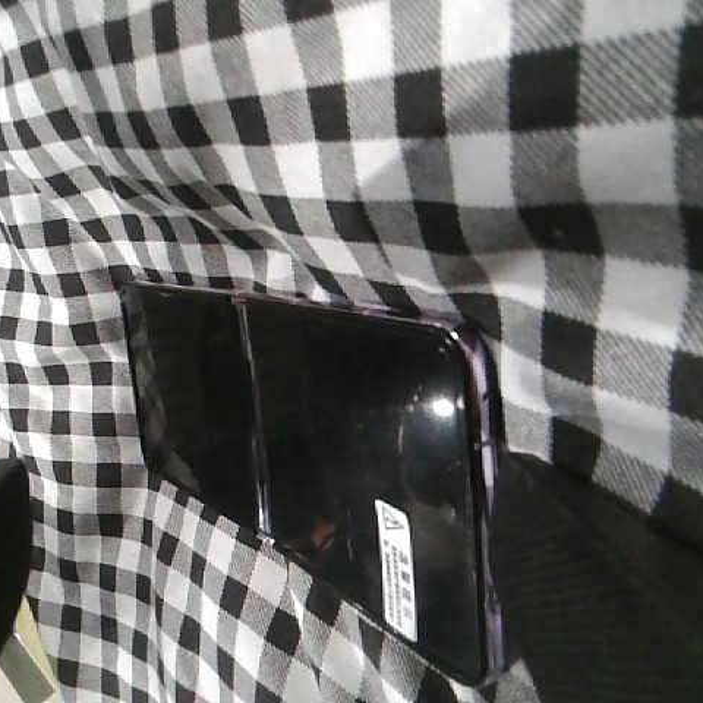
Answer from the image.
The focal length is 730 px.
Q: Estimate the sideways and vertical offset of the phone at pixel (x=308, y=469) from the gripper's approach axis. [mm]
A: right 10 mm / down 25 mm
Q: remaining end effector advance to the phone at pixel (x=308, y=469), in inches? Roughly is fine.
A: 2 in
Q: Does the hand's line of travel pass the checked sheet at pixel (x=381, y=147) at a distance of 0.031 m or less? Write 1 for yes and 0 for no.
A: 0
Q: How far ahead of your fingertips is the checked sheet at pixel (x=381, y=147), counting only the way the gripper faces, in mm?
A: 15 mm
